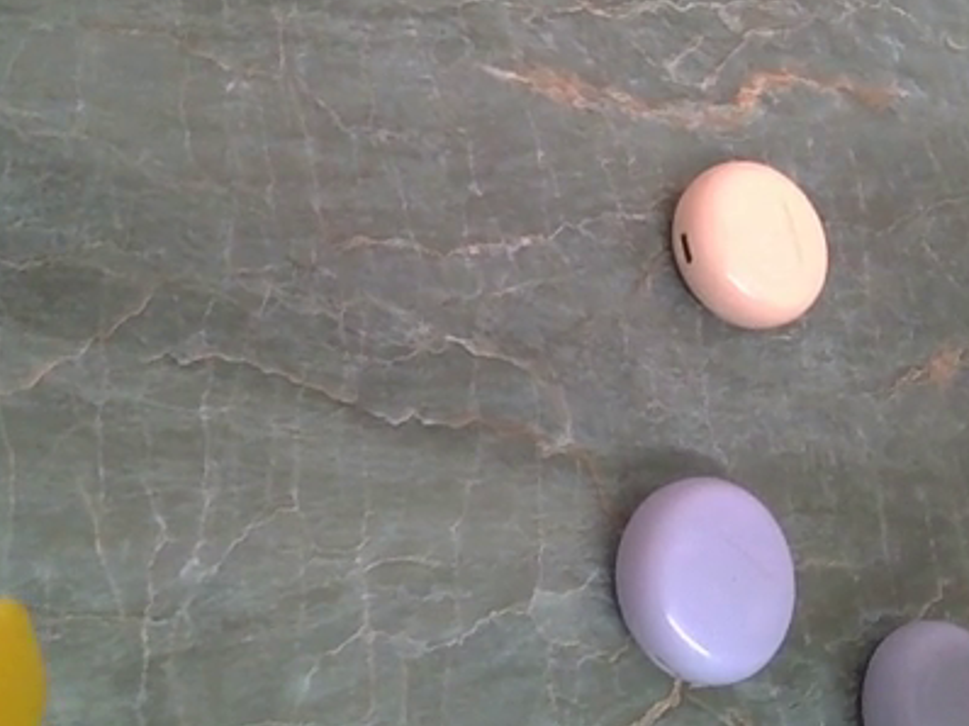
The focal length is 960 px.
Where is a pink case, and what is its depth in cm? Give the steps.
Pixel: (751, 247)
Edge pixels: (689, 184), (811, 306)
Size in pixels = √((811 − 689)² + (306 − 184)²) = 173 px
Physical size ≈ 5.0 cm
Distance from the camera = focal length × physical size / size in pixels = 960 × 5.0 / 173 = 27.7 cm
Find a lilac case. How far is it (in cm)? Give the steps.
Pixel: (707, 581)
Edge pixels: (704, 478), (704, 685)
Size in pixels = 685 − 478 = 207 px
Physical size ≈ 4.9 cm
Distance from the camera = focal length × physical size / size in pixels = 960 × 4.9 / 207 = 22.7 cm
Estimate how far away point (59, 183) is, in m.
0.201
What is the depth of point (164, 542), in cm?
19.2
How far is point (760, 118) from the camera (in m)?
0.313
